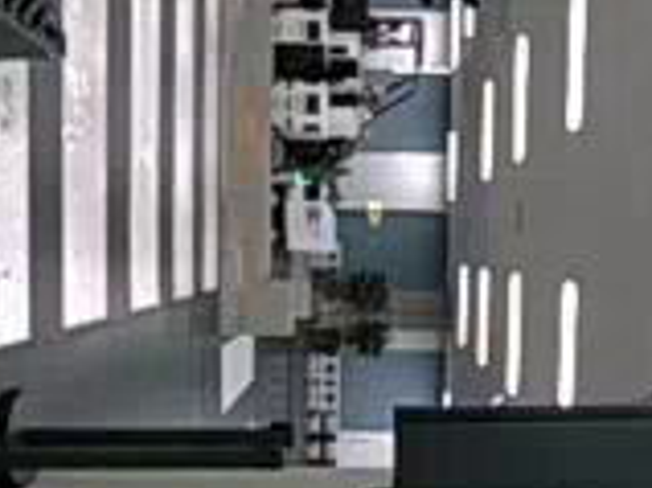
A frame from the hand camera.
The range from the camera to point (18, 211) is 2.90 meters.
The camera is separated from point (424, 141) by 12.22 meters.
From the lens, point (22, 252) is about 2.95 meters away.
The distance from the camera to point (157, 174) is 4.78 meters.
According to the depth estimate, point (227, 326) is 6.98 meters from the camera.
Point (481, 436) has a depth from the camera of 1.71 meters.
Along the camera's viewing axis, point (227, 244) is 7.06 meters out.
